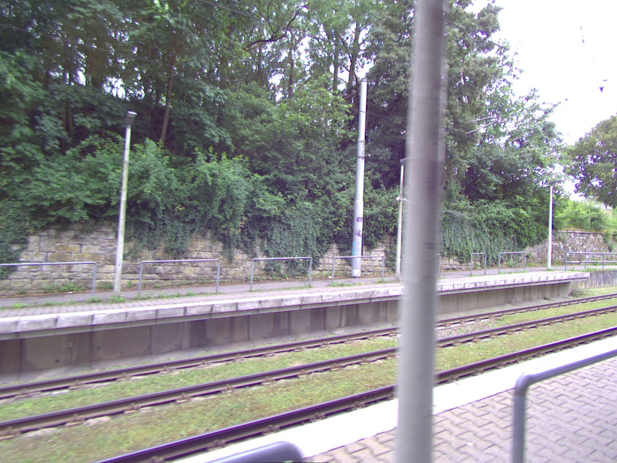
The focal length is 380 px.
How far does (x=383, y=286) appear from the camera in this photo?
11.7 metres

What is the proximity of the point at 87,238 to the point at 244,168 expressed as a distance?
553 centimetres

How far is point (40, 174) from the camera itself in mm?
10036

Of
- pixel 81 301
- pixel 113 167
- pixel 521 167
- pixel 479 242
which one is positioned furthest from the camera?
pixel 521 167

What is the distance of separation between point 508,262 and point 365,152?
1031 centimetres

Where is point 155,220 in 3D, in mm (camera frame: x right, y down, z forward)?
(-4701, -327, 11502)

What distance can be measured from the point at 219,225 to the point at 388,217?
24.7 feet

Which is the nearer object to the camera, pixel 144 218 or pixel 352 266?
pixel 144 218

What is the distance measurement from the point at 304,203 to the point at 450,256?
28.5 ft

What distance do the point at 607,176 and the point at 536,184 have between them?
23.2 meters

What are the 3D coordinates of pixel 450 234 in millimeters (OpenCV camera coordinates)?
(6912, 163, 18686)

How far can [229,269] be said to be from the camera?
41.5 ft

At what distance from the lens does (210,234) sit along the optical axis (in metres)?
12.4

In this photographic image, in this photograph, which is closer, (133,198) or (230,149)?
(133,198)

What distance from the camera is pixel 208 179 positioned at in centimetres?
1233

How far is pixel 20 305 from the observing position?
26.1ft

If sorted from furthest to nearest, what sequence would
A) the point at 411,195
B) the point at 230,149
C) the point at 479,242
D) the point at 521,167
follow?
the point at 521,167 > the point at 479,242 > the point at 230,149 > the point at 411,195

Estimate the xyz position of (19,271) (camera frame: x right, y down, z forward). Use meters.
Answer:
(-7.48, 1.00, 9.58)

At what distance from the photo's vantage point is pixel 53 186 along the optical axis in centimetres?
978

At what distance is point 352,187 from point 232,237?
5433 millimetres

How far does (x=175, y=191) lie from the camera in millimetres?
12123

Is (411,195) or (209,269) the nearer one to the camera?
(411,195)

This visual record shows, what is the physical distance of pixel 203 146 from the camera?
14.6 meters
